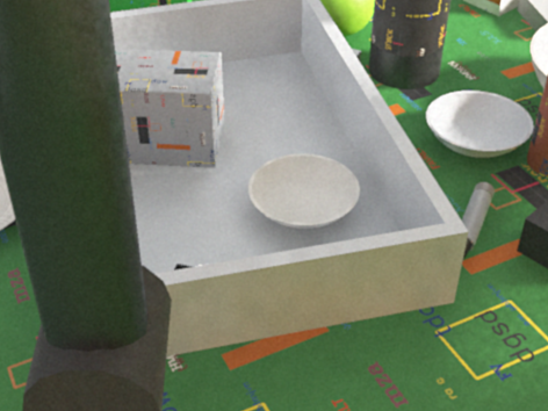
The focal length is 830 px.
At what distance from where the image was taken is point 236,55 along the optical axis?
912 mm

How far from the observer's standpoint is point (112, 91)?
0.313m

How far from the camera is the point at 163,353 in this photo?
0.422 meters

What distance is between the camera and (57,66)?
28.6 cm

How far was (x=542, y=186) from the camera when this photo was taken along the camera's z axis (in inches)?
29.86

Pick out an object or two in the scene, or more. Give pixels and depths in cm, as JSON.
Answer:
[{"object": "box", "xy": [172, 106], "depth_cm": 72.9}]

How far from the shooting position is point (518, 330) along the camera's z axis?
0.633 metres

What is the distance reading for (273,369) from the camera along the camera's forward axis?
603mm

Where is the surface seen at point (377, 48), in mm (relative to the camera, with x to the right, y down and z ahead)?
(108, -164, 865)

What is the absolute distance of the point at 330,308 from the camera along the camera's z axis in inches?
24.46

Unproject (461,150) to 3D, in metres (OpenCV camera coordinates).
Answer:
(0.170, -0.050, 0.767)
